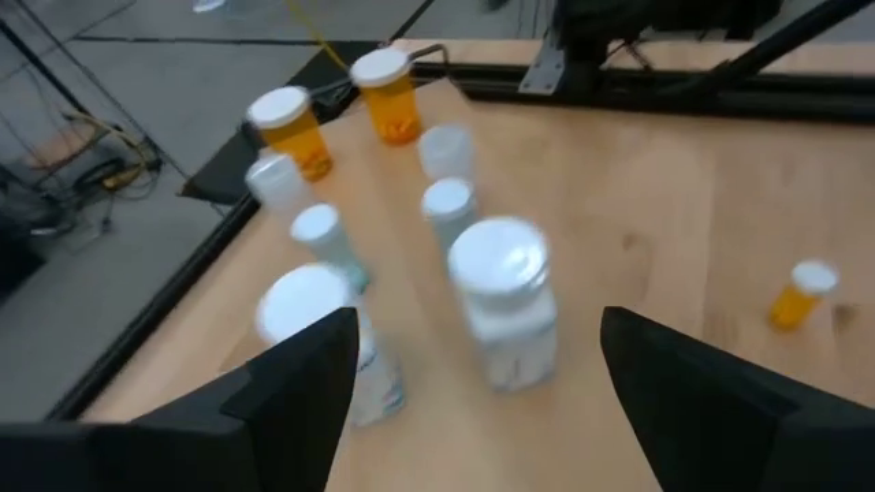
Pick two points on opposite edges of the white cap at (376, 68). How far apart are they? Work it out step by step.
Real size ~ 4.5 cm
Opposite edges: (353, 79), (406, 56)
Size in pixels = sqrt((406 - 353)**2 + (79 - 56)**2) = 58 px
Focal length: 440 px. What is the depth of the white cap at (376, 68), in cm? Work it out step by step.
Distance from the camera = focal length * real size / size in pixels = 440 * 4.5 / 58 = 34.1 cm
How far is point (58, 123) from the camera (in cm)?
264.6
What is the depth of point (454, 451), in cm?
21.7
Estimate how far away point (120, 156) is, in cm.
251.0
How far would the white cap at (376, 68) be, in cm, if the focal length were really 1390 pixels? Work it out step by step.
Distance from the camera = focal length * real size / size in pixels = 1390 * 4.5 / 58 = 107.8 cm
